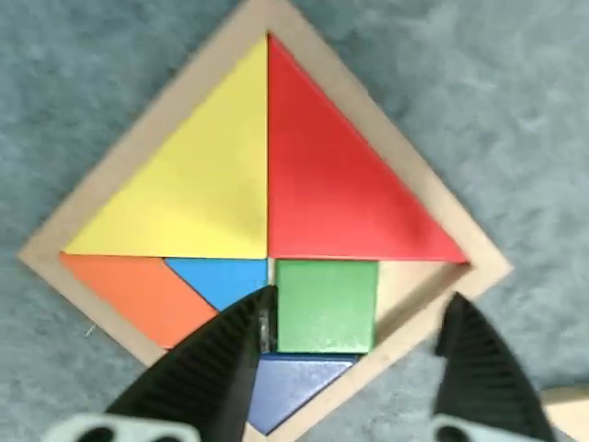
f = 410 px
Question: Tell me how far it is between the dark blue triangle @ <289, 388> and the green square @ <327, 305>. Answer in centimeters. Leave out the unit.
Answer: 3.8

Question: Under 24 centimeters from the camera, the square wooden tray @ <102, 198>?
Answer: yep

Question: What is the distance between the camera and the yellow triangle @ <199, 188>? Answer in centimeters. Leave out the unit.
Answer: 13.4

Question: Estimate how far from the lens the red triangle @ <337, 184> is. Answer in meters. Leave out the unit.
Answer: 0.134

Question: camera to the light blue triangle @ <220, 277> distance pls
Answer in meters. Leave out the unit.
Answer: 0.142

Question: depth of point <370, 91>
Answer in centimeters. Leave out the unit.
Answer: 13.5

